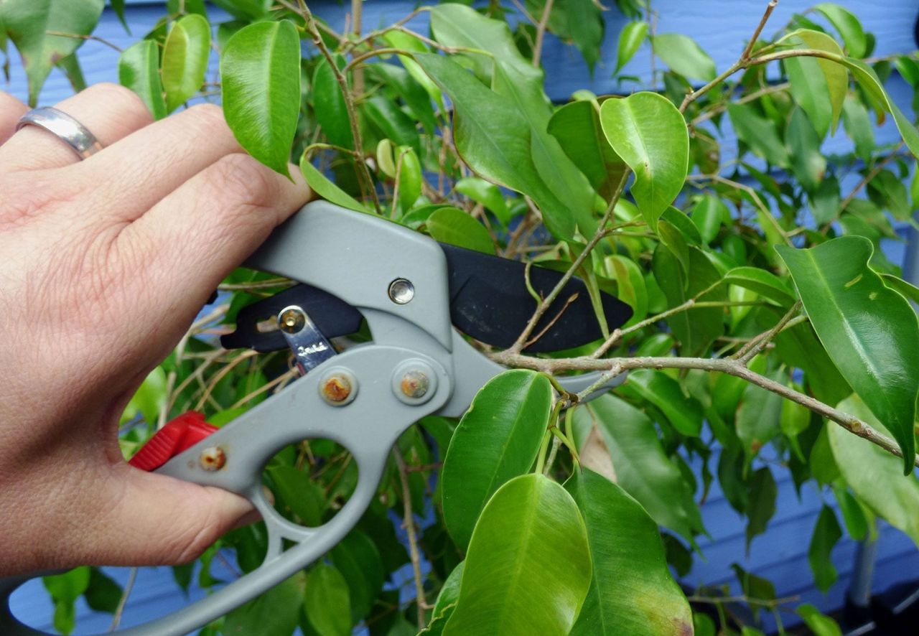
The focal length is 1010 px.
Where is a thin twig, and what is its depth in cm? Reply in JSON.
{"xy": [411, 538], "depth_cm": 31.1}
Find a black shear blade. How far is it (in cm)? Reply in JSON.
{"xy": [472, 307], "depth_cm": 24.1}
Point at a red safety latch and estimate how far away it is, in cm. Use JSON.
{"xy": [172, 440], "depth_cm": 25.0}
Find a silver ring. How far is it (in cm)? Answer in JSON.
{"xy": [62, 130], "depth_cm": 23.8}
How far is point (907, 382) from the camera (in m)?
0.18
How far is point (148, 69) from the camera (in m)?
0.28
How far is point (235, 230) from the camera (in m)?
0.22
